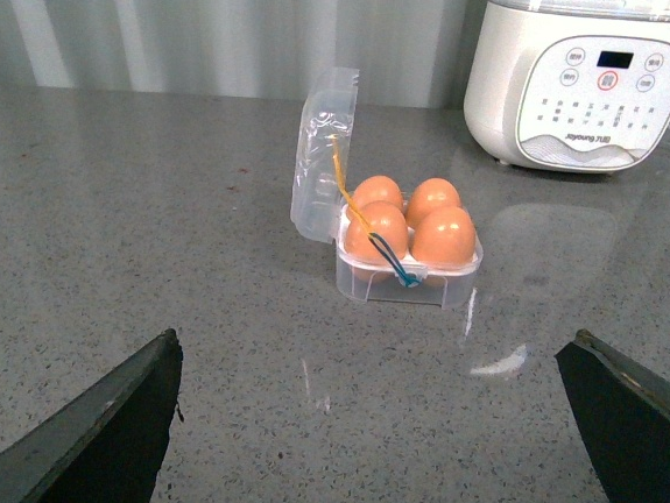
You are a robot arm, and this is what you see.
Along the viewing direction, how far away is point x=541, y=253 in mm? 399
In this picture, how far from the camera is point x=427, y=171 in mm? 537
the camera and point x=650, y=36 more than 1100 mm apart? no
Is it more than 200 mm from the camera to point x=223, y=242? yes
I'd like the distance from the camera to point x=449, y=94. In mm, please. 734
How far do you reckon point x=455, y=488 is from point x=427, y=171 in mm? 384
Point x=455, y=488 — depth in mm? 214
